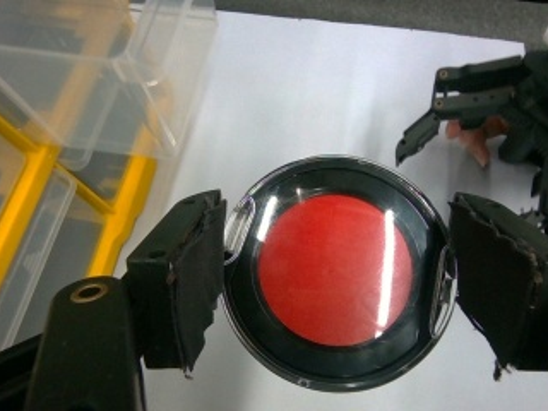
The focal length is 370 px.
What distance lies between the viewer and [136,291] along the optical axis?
0.222 ft

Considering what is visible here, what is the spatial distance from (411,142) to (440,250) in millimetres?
177

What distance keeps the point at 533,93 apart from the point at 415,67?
0.176 metres

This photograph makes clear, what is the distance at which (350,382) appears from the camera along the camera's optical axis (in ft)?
0.252

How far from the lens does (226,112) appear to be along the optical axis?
376mm

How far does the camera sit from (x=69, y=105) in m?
0.182

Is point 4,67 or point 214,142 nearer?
point 4,67

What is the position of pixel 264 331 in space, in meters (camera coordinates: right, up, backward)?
(-0.002, -0.027, -0.080)

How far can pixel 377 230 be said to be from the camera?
0.086m

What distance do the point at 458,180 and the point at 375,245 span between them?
285mm

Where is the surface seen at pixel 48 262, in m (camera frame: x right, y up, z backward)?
(-0.145, -0.037, -0.251)

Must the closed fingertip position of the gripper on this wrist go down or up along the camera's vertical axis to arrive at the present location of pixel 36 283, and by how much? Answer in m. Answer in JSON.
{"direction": "down", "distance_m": 0.041}

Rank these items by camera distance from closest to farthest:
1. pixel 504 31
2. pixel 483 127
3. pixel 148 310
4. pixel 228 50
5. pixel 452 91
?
pixel 148 310 < pixel 452 91 < pixel 483 127 < pixel 228 50 < pixel 504 31

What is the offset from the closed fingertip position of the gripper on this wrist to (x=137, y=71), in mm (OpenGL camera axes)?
(-73, 62, -41)

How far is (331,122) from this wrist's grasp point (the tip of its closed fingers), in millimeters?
268

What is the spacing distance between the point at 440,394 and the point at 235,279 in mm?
254

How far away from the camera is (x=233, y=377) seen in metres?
0.280

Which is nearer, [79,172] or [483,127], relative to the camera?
[79,172]

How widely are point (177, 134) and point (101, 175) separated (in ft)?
0.356

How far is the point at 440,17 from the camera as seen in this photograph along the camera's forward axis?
1215 mm

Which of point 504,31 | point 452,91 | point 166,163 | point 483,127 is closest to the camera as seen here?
point 452,91

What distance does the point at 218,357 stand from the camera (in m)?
0.286

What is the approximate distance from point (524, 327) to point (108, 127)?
195 mm

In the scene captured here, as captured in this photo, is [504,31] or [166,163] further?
[504,31]

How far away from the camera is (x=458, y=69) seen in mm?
243

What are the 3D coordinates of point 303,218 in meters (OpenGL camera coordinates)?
(0.007, -0.003, -0.088)

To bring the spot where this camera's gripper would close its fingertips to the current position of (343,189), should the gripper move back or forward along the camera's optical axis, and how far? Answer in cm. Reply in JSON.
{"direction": "back", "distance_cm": 2.3}
